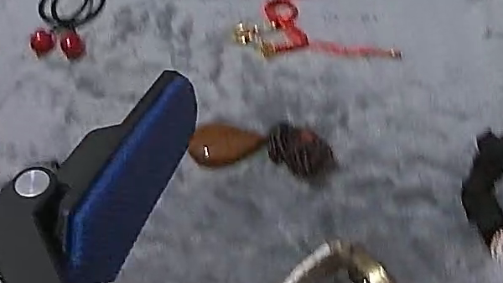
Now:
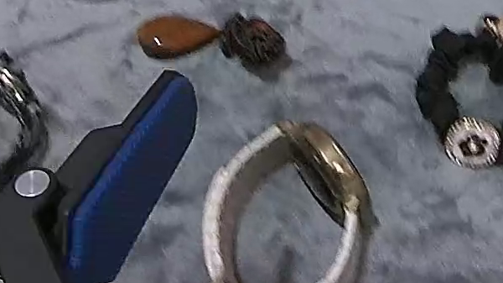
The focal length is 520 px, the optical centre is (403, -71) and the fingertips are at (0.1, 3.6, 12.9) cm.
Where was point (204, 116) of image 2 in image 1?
[256, 226]
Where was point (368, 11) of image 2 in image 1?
[413, 107]
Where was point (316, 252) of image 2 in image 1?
out of view
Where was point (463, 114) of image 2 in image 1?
out of view
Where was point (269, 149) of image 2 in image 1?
[320, 266]
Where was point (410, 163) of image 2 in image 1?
[455, 266]
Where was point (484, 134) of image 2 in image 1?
out of view
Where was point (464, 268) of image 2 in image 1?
out of view
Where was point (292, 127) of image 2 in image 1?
[342, 247]
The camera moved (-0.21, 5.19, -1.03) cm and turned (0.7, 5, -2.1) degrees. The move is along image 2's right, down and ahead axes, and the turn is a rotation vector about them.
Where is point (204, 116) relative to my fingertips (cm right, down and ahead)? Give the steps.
Same point in image 1: (256, 226)
Lens distortion: too large to triangulate
Estimated depth ≈ 20.0 cm
Right of the camera ≈ -8.5 cm
Down from the camera ≈ 7.9 cm
From the fingertips = (right, down, depth) - fingertips = (-8.5, 7.9, 20.0) - (0.1, 3.6, 12.9) = (-8.6, 4.3, 7.1) cm
Between the fingers? no
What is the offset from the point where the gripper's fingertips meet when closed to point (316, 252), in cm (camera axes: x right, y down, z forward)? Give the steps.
Same point in image 1: out of view, so can't triangulate
Estimated depth ≈ 16.1 cm
Right of the camera ≈ -3.2 cm
Down from the camera ≈ 11.7 cm
From the fingertips = (right, down, depth) - fingertips = (-3.2, 11.7, 16.1) - (0.1, 3.6, 12.9) = (-3.3, 8.1, 3.2) cm
Between the fingers? no
